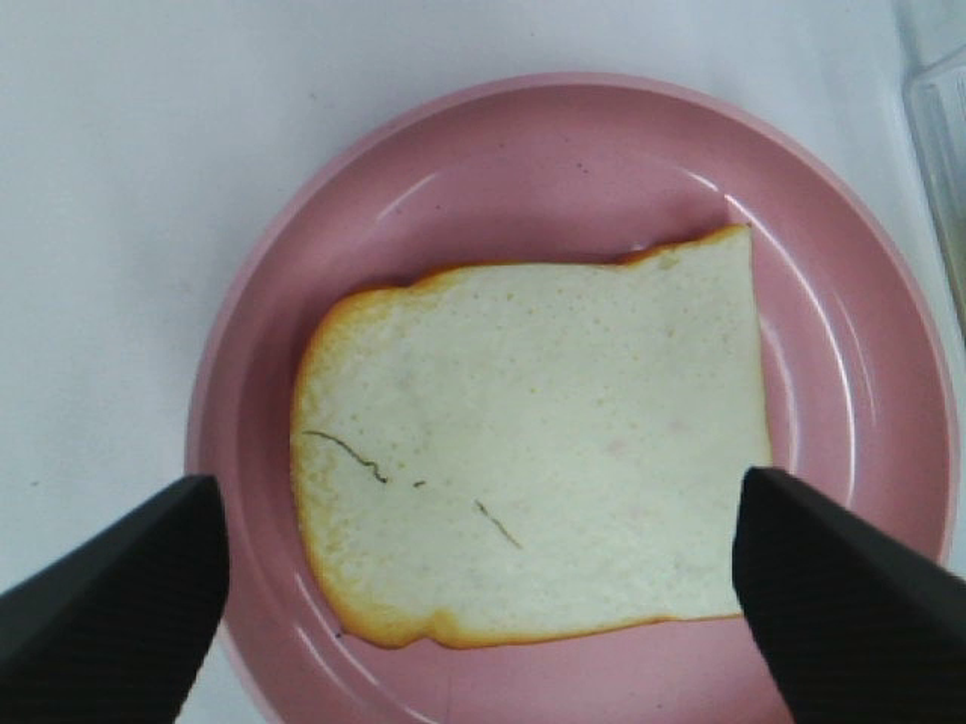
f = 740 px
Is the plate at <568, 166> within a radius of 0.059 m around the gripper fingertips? No
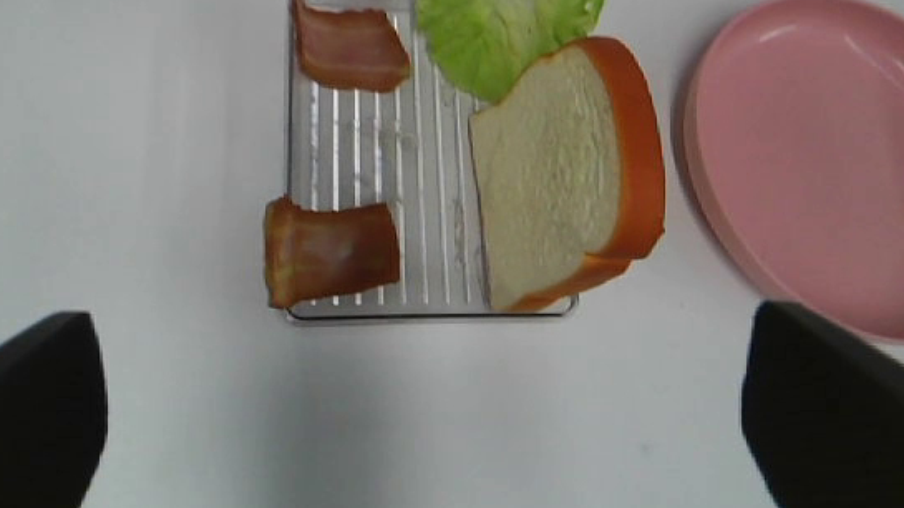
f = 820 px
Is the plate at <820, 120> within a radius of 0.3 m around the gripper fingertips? No
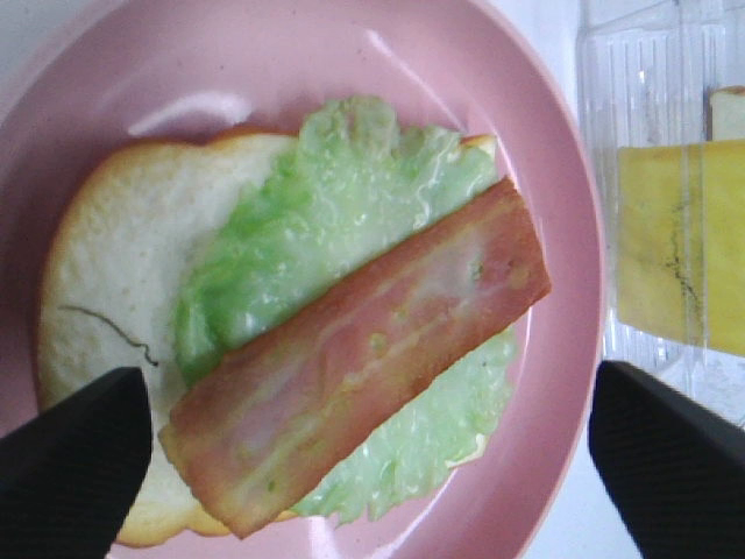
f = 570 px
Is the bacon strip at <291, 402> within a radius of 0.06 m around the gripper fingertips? Yes
